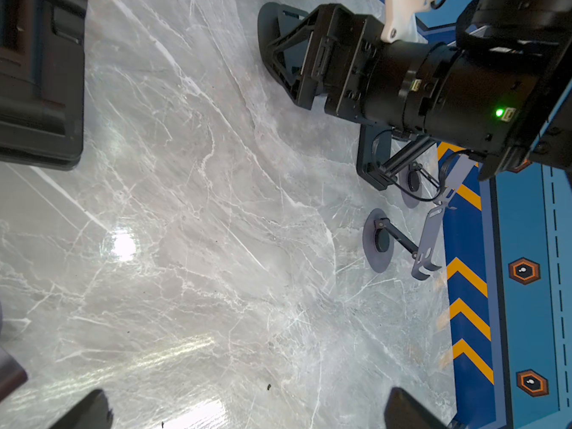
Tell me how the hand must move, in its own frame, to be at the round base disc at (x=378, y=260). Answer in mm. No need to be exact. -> 185 to the right, 117 down and 290 forward
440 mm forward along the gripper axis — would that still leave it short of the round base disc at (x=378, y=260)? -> No
